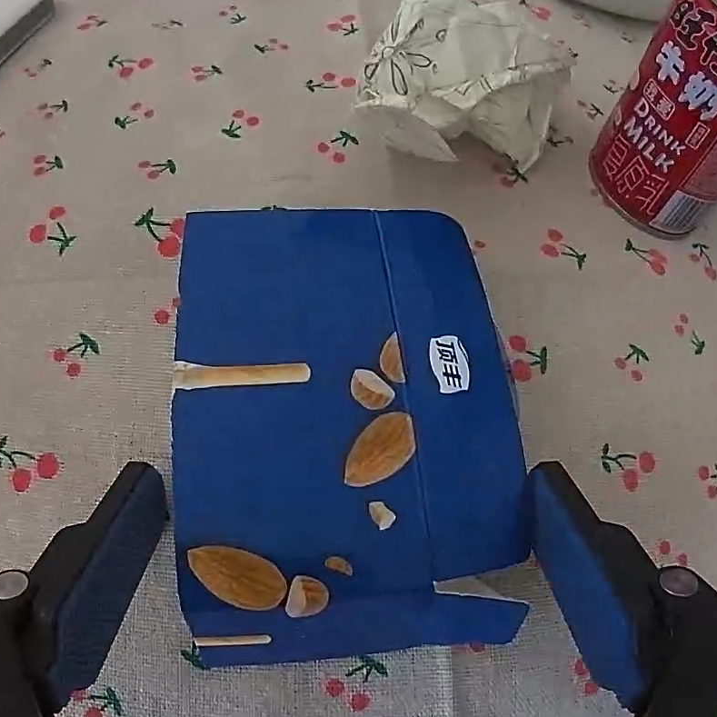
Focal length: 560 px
**Question:** Depth to the opened red milk can at <702, 110>, please.
**Answer:** I'd estimate 12.8 cm.

**Question:** Let me know whether the flattened blue snack box at <338, 410> exceeds 3 cm in width. (yes/no)
**Answer:** Yes.

**Question:** Estimate how far from the lens the flattened blue snack box at <338, 410> is.
**Answer:** Around 10.2 cm.

